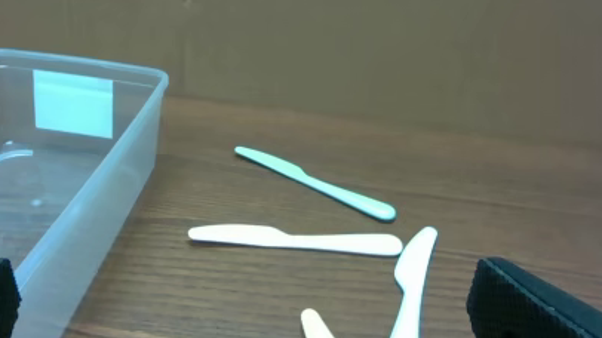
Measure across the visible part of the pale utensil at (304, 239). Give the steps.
Actual span ≈ 17.6 cm
Endpoints: (188, 231), (400, 246)
Apparent span = sqrt((400 - 188)^2 + (246 - 231)^2) = 213 px
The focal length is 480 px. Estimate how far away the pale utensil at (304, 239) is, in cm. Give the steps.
Depth = focal length * actual span / apparent span = 480 * 17.6 / 213 = 39.7 cm
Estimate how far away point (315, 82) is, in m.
0.625
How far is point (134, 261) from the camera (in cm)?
36.4
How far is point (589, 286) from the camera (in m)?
0.378
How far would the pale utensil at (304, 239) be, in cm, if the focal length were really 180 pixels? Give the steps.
Depth = focal length * actual span / apparent span = 180 * 17.6 / 213 = 14.9 cm
